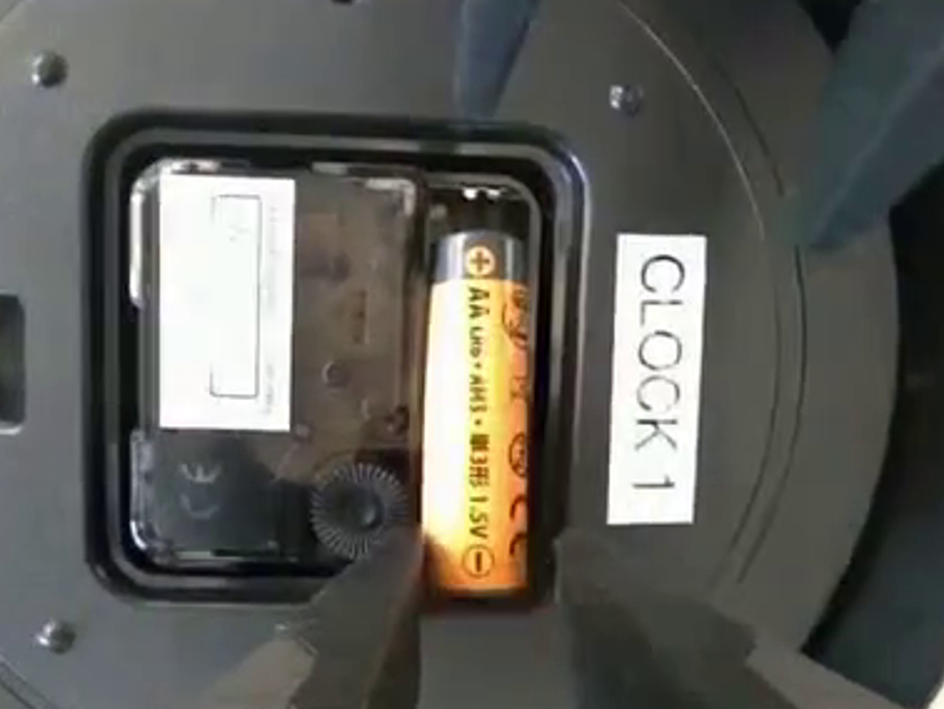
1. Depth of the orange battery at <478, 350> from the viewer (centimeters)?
10.6
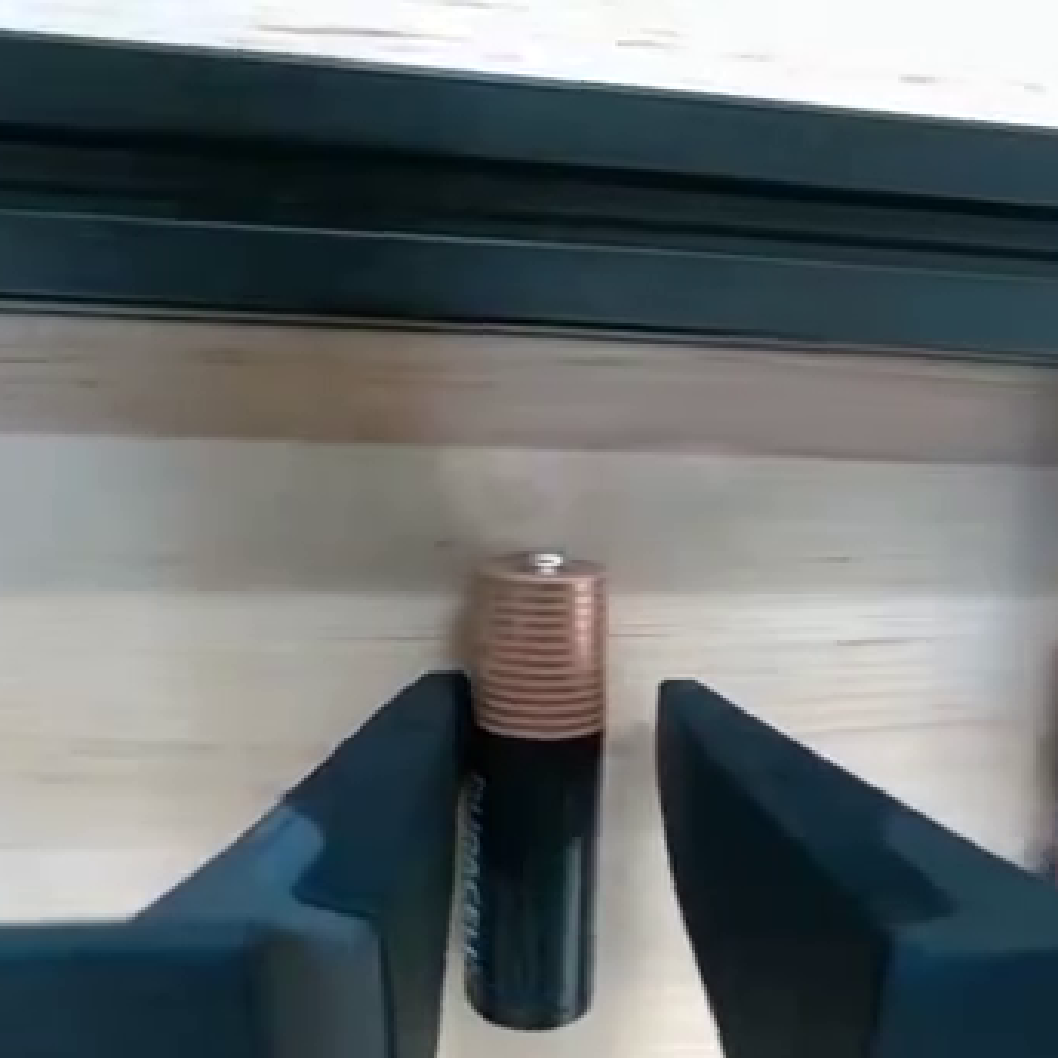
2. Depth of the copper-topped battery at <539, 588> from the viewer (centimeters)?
9.6
